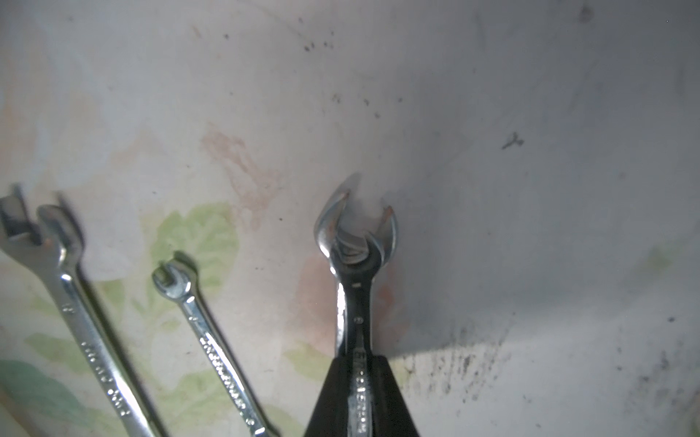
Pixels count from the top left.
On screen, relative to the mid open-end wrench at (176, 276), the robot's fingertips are lower.
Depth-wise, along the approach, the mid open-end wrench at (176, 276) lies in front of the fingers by 1.0 centimeters.
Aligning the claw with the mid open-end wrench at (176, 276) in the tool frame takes 6.5 centimeters to the left and 3.1 centimeters up.
